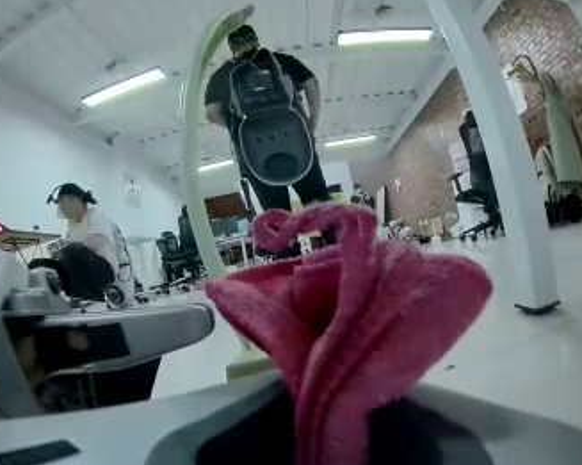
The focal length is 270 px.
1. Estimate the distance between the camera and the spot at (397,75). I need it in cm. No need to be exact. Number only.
403
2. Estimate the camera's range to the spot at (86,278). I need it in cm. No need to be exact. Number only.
159
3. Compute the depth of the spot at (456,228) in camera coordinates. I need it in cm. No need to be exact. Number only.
333
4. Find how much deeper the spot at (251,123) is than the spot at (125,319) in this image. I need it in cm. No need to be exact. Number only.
115
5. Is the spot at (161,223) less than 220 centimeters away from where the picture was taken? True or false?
False.
